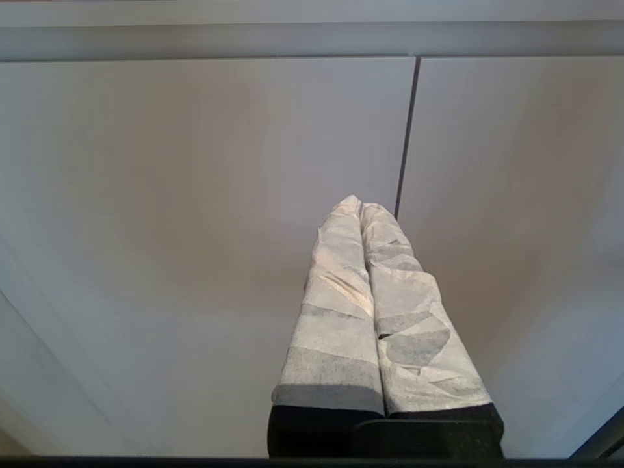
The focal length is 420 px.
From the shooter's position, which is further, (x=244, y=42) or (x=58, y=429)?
(x=58, y=429)

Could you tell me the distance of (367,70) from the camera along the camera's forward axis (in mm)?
334

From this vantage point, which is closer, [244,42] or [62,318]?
[244,42]

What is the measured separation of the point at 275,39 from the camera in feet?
1.049

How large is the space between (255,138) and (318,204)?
0.090 meters

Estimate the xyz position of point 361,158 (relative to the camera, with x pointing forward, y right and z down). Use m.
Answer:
(0.384, 0.045, -0.068)

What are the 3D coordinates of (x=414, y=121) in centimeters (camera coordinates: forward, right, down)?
(36.4, 8.8, -9.6)

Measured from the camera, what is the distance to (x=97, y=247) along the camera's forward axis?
0.437 meters

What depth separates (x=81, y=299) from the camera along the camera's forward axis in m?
0.487

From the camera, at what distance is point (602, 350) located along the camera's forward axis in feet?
1.996

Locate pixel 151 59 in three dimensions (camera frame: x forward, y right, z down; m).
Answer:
(0.324, -0.121, -0.132)

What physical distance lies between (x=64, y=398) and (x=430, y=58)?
0.624 metres

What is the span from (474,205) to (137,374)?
0.495 metres

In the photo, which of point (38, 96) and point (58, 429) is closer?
point (38, 96)

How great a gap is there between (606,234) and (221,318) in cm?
45.2

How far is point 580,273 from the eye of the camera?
1.619ft

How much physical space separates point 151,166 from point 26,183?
0.379 ft

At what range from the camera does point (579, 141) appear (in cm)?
38.0

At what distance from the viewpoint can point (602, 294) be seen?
0.521 metres

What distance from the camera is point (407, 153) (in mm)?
383

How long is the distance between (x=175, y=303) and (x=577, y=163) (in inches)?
17.71
